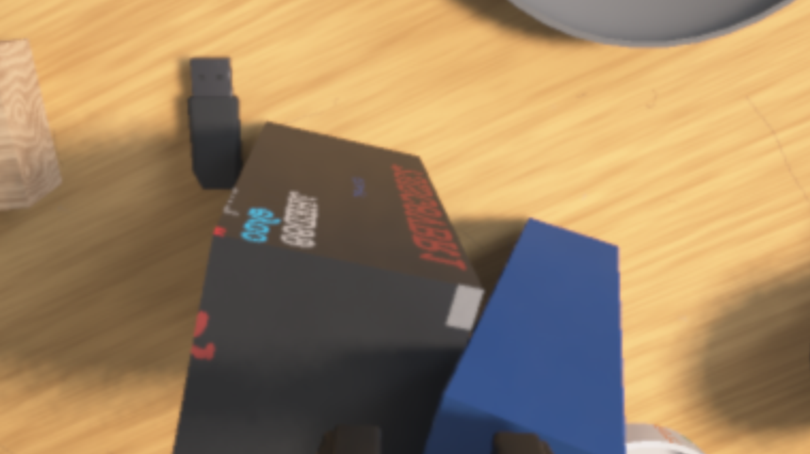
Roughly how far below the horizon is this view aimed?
70°
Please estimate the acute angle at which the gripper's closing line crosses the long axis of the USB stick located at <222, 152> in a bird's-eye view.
88°
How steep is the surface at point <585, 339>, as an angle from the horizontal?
90°
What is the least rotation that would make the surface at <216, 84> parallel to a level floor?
0°
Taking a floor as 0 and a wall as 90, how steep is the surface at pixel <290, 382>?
0°
